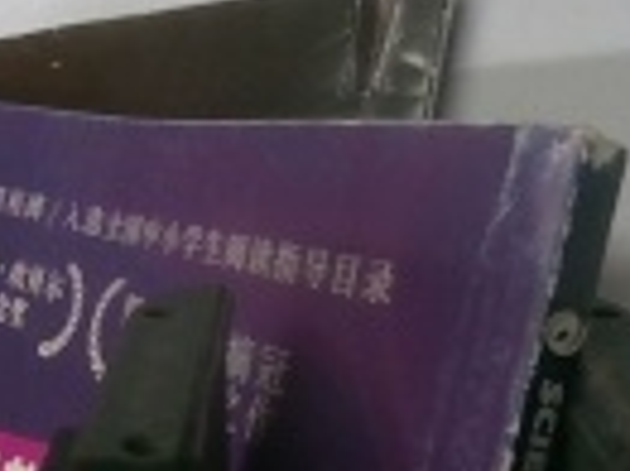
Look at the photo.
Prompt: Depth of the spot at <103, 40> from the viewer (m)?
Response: 0.170

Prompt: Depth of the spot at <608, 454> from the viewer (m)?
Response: 0.072

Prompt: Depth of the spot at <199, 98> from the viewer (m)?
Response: 0.151

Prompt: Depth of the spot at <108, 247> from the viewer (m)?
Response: 0.134

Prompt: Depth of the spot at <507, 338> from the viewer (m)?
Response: 0.081

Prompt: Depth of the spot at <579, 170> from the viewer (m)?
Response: 0.079

